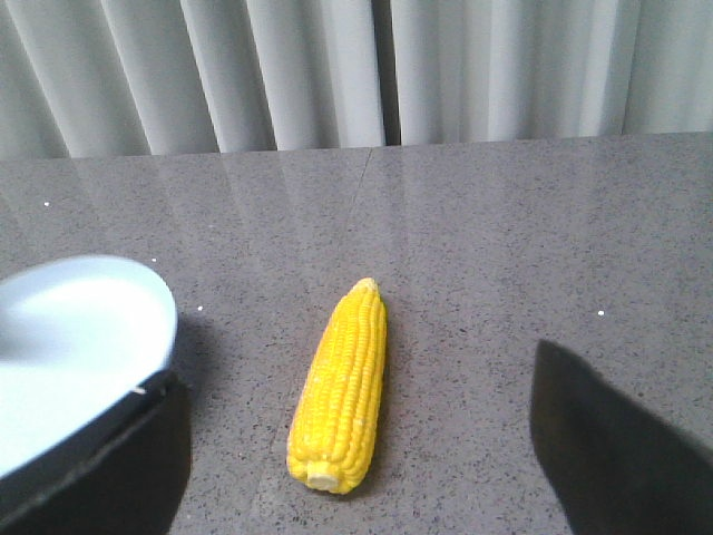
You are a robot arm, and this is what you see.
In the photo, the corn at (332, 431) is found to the left of the gripper.
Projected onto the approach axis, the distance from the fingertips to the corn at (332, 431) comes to 16 cm.
